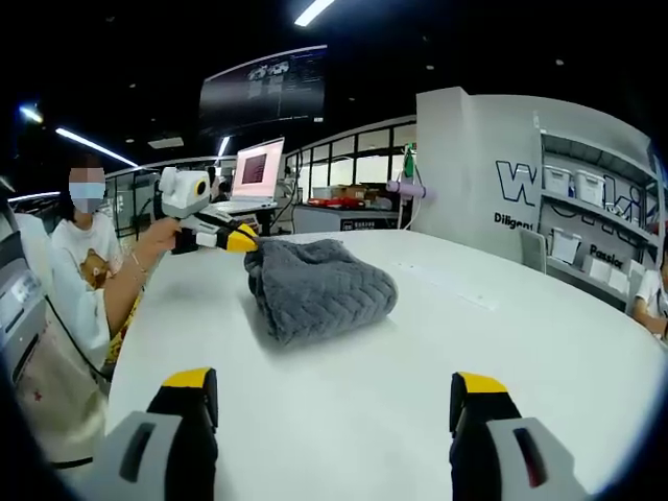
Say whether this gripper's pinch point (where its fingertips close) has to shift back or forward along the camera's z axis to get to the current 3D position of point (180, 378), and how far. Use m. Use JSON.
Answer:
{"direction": "back", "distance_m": 0.054}

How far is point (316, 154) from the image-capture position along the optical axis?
5114mm

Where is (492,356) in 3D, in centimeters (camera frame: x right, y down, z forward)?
(20.8, 11.6, 21.7)

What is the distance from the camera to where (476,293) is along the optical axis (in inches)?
15.87

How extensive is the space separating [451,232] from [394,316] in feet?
8.344

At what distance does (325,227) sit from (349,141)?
2.872 metres

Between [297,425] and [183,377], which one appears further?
[297,425]

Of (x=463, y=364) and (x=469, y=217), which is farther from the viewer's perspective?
(x=469, y=217)

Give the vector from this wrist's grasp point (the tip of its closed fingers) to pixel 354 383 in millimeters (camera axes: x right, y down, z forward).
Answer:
(8, 58, 67)

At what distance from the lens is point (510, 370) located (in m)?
0.186

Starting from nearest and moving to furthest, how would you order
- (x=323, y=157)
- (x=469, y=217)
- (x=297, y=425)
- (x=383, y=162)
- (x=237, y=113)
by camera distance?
(x=297, y=425)
(x=237, y=113)
(x=469, y=217)
(x=383, y=162)
(x=323, y=157)

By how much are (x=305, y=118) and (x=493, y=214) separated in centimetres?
233.4

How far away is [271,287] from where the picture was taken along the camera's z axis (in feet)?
0.774

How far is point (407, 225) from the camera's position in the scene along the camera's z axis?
2.634m

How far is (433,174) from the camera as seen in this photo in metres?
2.407

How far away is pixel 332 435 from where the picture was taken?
0.137 metres

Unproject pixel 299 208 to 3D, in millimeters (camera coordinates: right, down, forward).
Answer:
(-488, -823, 2883)

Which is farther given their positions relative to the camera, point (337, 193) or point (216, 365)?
point (337, 193)

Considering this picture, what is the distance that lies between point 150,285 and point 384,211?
2.505m

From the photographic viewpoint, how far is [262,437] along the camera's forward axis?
12.7 centimetres

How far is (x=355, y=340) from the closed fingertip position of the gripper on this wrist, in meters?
0.141

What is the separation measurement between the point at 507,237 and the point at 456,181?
912 millimetres

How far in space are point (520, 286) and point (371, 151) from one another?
4103 millimetres

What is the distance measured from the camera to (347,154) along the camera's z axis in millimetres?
4348

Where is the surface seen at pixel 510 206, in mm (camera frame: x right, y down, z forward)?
(1943, -690, 1765)

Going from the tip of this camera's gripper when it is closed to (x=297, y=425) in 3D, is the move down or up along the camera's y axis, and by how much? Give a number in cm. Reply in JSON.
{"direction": "down", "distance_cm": 7.3}

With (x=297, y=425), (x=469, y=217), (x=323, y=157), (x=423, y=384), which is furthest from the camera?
(x=323, y=157)
